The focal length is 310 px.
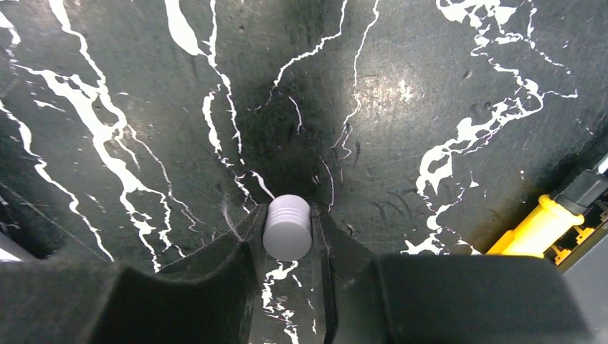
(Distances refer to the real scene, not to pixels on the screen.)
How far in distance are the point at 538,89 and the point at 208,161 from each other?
0.148 metres

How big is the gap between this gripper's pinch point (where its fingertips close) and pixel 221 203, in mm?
37

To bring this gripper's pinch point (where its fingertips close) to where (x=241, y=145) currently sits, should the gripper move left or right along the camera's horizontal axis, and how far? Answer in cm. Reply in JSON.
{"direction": "left", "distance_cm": 2.1}

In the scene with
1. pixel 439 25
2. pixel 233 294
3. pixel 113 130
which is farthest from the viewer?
pixel 113 130

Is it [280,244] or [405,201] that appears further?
[405,201]

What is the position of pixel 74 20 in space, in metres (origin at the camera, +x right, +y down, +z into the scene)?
(-0.087, -0.059, 0.117)

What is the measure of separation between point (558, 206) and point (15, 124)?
0.251 metres

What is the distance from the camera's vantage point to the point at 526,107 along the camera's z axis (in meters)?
0.132

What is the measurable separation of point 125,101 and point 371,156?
0.112 meters

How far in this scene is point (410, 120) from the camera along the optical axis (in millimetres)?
136

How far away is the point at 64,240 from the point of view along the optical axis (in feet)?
0.579

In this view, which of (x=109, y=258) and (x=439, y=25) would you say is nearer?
(x=439, y=25)

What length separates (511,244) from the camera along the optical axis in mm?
158

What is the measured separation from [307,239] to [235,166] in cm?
5.1

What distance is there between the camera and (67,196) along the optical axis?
160 mm

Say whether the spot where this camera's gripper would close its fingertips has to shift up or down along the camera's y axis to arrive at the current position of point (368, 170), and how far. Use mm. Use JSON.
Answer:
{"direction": "up", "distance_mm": 20}

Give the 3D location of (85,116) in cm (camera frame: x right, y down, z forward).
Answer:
(-9.7, -2.6, 13.7)

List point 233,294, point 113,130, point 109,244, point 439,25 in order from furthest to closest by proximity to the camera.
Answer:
1. point 109,244
2. point 113,130
3. point 439,25
4. point 233,294

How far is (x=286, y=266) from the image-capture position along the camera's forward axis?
185 millimetres

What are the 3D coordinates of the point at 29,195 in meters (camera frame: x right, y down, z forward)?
(-0.143, 0.010, 0.160)

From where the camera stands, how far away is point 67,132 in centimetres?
14.1

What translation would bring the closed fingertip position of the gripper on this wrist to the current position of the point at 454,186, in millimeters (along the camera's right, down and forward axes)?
(83, -12, 5)

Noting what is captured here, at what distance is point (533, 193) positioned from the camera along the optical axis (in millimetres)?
155

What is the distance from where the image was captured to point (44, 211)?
16.5cm

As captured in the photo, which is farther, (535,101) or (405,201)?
(405,201)

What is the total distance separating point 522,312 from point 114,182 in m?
0.171

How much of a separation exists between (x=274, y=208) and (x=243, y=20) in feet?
0.250
